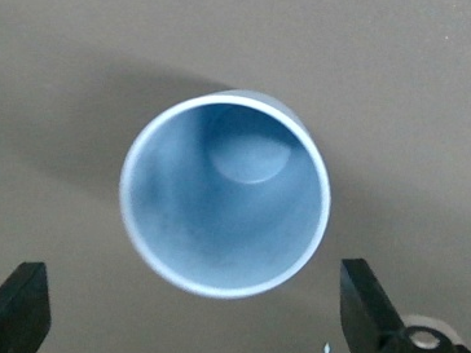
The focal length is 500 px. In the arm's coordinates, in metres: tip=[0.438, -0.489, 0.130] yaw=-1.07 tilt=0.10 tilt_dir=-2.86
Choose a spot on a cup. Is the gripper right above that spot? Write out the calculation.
Cup: pixel (225, 185)
Going straight down, the gripper lands at: (214, 174)
Offset right in the image ≈ 0.006 m
Offset up in the image ≈ -0.007 m
Image right, in the arm's axes = (cos(yaw), sin(yaw)) = (cos(-1.07), sin(-1.07)) = (0.480, -0.877)
Image up, in the arm's axes = (-sin(yaw), cos(yaw)) = (0.877, 0.480)
Move = offset right × image right + offset up × image up = 0.006 × (0.480, -0.877) + (-0.007) × (0.877, 0.480) = (-0.003, -0.009) m
Goal = tip + move = (0.438, -0.489) + (-0.003, -0.009) = (0.435, -0.498) m
Length of the move = √((-0.003)² + (-0.009)²) = 0.009 m
Lined up (within 0.02 m)? 0.009 < 0.02, so yes
